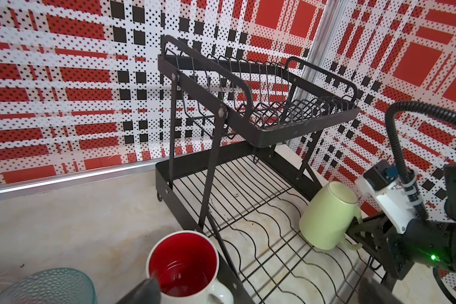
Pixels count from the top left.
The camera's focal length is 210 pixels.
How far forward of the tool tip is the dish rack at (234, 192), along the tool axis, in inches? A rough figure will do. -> The dish rack at (234, 192) is 14 in ahead.
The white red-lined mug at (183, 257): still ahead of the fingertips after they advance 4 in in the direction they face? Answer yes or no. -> yes
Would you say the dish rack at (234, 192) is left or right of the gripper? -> Left, no doubt.
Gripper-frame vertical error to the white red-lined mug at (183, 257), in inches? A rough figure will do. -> The gripper should go 6 in down.
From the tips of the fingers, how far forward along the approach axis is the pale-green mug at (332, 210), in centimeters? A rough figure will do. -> 23 cm in the pointing direction.
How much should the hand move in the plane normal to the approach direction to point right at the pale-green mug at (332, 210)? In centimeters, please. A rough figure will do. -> Go 13 cm to the right and 13 cm down.
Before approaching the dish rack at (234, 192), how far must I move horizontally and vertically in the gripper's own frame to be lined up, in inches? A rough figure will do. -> In the gripper's own frame, pointing the fingers straight at the dish rack at (234, 192) calls for a shift of 2 in to the left and 7 in down.
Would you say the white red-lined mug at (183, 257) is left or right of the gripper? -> Left for the white red-lined mug at (183, 257).
